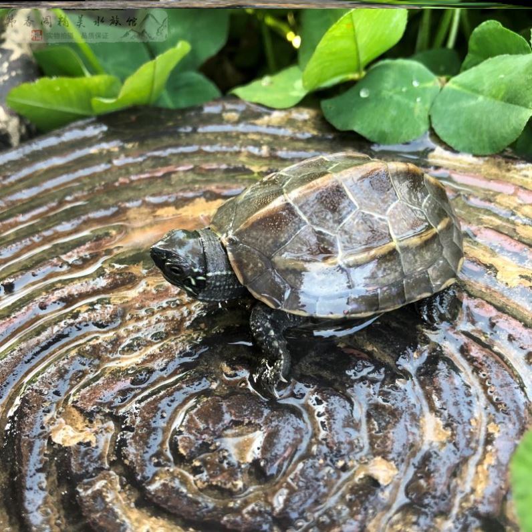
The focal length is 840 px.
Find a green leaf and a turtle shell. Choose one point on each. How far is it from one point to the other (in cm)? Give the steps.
Green leaf: at (387, 102), depth ≈ 24.8 cm
Turtle shell: at (343, 237), depth ≈ 20.0 cm
Offset in the image plane ≈ 4.5 cm
Depth offset = 24.8 − 20.0 = 4.8 cm
Straight-line distance = √(offset in the image plane² + depth offset²) = √(4.5² + 4.8²) = 6.6 cm
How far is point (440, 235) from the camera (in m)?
0.206
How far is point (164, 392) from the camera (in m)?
0.194
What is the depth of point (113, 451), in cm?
18.7
